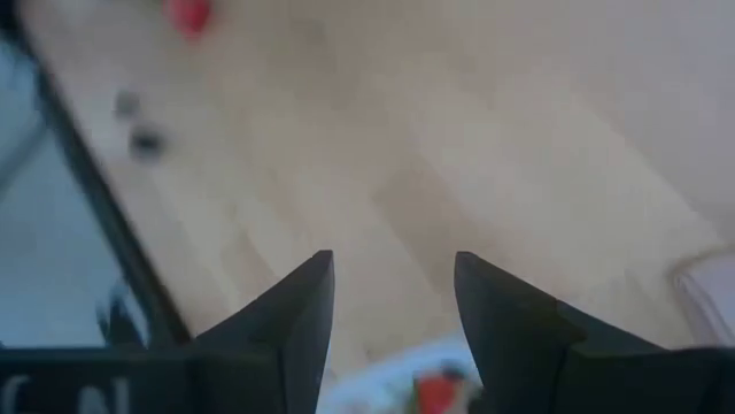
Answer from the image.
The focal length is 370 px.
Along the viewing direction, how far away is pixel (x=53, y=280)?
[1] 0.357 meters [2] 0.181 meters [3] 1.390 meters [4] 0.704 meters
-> 1
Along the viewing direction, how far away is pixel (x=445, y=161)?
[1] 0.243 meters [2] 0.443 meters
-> 1
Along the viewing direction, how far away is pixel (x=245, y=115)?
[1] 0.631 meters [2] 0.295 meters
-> 2
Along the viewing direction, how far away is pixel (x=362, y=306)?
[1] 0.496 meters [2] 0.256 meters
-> 2
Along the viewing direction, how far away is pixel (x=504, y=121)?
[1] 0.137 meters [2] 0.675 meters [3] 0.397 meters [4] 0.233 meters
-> 4
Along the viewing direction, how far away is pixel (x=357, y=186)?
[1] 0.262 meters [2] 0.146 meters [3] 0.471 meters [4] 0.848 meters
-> 1
